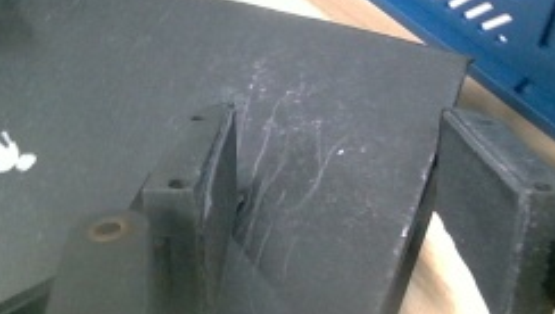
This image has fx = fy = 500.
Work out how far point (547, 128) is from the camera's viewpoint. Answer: 5.4 inches, roughly.
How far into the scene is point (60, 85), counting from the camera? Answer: It's 5.0 inches away.
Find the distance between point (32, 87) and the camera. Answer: 5.0 inches.
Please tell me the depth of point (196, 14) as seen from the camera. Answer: Estimated at 5.3 inches.
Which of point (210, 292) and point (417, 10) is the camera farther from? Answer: I think point (417, 10).
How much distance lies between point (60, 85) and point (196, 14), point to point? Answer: Looks like 1.6 inches.
